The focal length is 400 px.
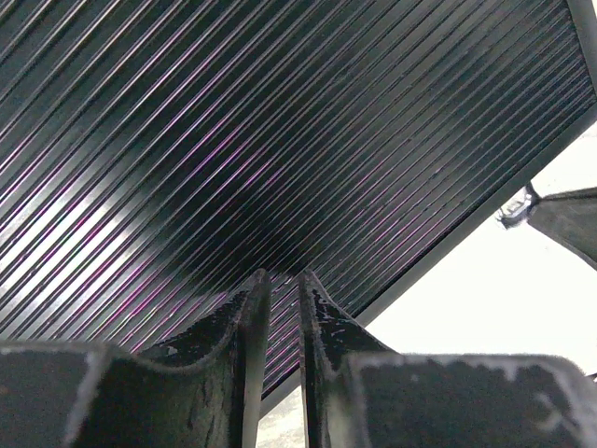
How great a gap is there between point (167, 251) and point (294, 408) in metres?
0.200

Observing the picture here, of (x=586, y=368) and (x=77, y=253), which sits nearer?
(x=77, y=253)

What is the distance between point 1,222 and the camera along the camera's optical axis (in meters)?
0.119

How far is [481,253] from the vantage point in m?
0.270

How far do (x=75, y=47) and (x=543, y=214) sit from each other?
207 mm

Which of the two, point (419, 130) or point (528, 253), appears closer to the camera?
point (419, 130)

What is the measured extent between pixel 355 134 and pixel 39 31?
9.6 cm

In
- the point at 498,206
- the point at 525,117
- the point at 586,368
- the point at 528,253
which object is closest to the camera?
the point at 525,117

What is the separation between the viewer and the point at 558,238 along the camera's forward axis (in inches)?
7.81

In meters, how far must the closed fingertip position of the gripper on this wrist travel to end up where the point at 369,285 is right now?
0.040

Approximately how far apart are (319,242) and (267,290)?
0.087ft

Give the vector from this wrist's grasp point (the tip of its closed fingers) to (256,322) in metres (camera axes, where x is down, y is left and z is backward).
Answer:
(0.009, 0.006, 0.038)

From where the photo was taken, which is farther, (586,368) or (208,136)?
(586,368)

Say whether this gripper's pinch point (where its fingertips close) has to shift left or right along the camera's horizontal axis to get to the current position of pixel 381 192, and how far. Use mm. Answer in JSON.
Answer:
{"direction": "right", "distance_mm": 37}

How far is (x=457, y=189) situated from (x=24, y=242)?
0.152m

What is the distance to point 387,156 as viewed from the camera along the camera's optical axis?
143mm

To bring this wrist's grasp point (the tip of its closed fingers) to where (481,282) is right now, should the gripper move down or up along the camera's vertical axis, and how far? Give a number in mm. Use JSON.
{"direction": "down", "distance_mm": 23}

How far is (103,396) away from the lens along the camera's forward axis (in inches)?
1.31

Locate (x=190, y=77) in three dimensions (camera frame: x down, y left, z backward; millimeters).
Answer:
(-43, 32, -118)

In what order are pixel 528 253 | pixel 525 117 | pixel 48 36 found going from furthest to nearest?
1. pixel 528 253
2. pixel 525 117
3. pixel 48 36

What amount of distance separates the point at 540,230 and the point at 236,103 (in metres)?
0.168

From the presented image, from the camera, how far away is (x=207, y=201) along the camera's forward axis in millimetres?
132

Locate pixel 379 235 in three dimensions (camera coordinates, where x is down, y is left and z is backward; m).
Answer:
(0.005, -0.031, -0.157)

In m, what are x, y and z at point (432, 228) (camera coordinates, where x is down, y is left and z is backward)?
(0.002, -0.054, -0.162)

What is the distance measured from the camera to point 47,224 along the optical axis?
0.122 meters

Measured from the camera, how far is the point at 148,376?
0.041 meters

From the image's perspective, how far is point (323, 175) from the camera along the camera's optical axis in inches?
5.49
